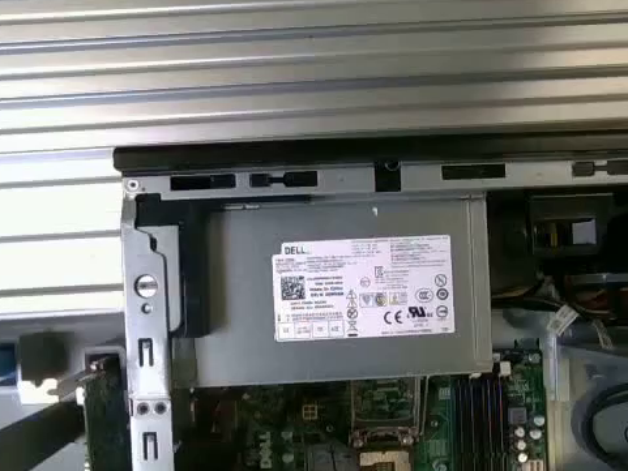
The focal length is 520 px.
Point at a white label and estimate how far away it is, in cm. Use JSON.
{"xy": [379, 286], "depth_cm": 22.3}
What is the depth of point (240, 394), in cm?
35.5
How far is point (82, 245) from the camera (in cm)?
37.8
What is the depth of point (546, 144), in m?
0.213
